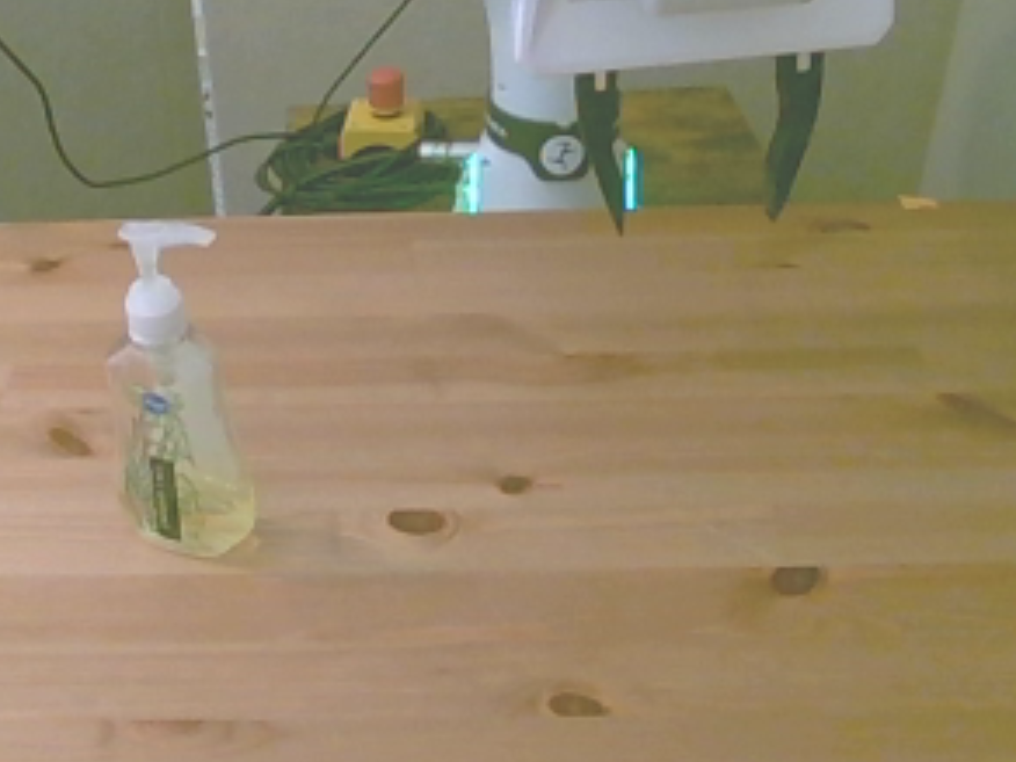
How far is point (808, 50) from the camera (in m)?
0.720
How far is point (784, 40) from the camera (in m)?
0.710
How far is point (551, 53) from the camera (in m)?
0.714
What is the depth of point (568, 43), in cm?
71.2
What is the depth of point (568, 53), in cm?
71.4
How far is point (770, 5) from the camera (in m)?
0.702
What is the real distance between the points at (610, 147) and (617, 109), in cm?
2.2
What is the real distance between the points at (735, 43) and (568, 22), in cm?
8.8
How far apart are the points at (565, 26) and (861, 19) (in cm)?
15.2
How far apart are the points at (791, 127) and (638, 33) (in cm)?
10.4
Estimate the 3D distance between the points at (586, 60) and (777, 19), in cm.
9.9
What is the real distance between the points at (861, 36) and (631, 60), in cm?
11.8
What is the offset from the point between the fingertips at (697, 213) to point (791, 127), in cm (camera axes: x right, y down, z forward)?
4.2, -4.4, -3.5
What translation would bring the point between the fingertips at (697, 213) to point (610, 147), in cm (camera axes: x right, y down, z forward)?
-5.5, -3.4, -2.9
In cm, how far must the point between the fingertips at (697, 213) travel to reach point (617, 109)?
8.5
